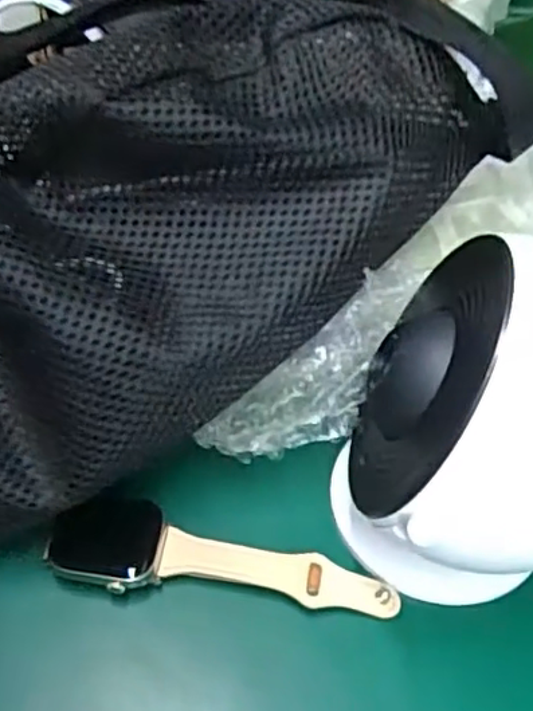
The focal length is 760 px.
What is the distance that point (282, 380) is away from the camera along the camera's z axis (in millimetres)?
301

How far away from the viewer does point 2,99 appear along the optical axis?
9.97 inches

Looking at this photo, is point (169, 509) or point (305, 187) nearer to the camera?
point (305, 187)

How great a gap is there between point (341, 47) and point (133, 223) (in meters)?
0.097

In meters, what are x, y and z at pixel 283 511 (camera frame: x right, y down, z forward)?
(0.007, 0.063, 0.304)

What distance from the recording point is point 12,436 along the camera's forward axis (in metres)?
0.252

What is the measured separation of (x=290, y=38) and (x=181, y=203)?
7.0 centimetres

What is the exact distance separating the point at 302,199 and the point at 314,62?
50mm

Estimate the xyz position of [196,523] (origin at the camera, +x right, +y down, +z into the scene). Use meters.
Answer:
(-0.028, 0.068, 0.300)

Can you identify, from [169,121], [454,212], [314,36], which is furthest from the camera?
[454,212]

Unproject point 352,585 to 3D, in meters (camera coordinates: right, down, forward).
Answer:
(0.032, 0.087, 0.282)

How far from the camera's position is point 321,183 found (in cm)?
27.0

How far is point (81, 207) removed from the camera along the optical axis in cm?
26.9

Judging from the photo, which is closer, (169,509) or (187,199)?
(187,199)

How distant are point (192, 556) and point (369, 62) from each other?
0.191 meters

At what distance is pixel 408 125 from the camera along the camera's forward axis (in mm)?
294

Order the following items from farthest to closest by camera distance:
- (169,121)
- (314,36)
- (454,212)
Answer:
(454,212) > (314,36) > (169,121)

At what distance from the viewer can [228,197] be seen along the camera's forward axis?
27.1 cm

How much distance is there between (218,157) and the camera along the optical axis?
259 millimetres

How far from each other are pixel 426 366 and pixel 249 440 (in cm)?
7.8

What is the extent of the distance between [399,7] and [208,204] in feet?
0.339

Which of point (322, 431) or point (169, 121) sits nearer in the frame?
point (169, 121)

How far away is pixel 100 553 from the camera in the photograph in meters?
0.288
